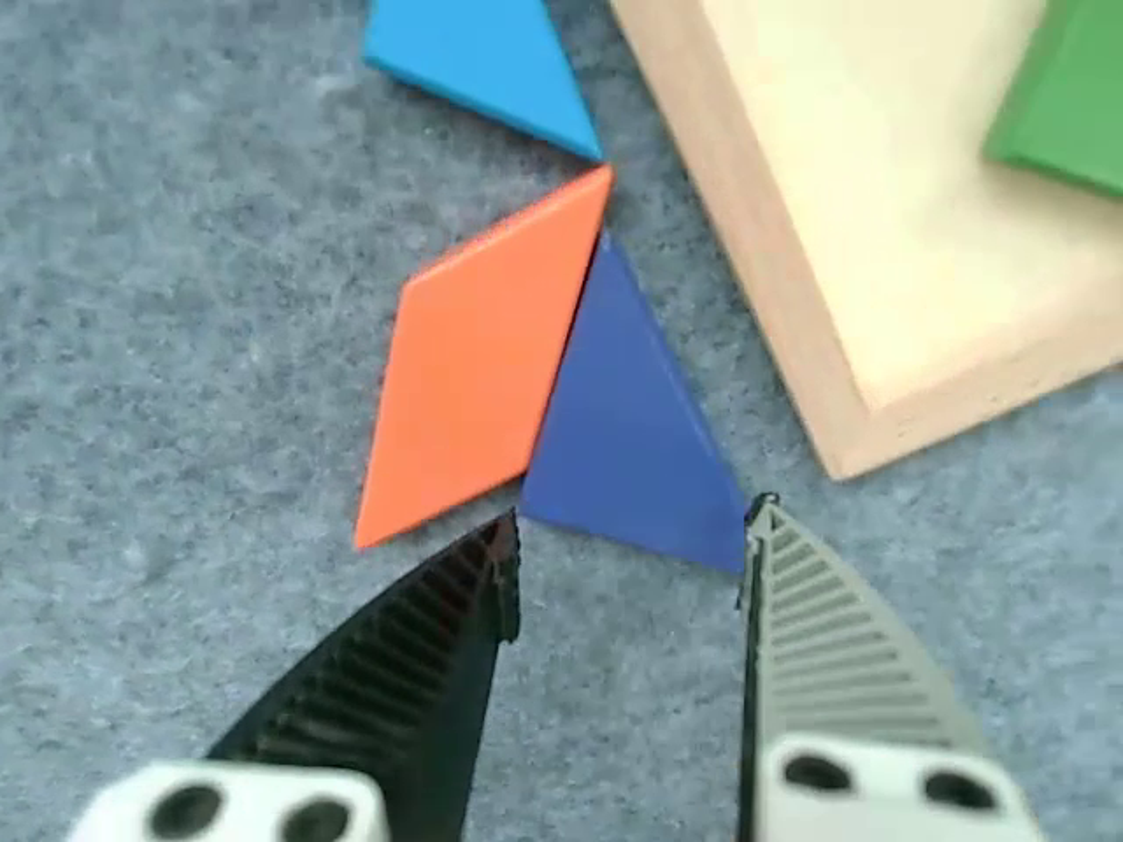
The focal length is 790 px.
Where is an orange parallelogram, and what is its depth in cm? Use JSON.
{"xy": [481, 328], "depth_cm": 11.8}
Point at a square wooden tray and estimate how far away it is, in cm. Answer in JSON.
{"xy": [930, 285], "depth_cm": 12.0}
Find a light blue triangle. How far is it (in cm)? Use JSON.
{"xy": [488, 57], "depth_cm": 10.3}
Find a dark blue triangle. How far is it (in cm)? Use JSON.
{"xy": [629, 469], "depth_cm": 12.7}
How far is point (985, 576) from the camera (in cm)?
14.5
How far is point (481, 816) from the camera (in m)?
0.175
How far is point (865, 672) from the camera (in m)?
0.086
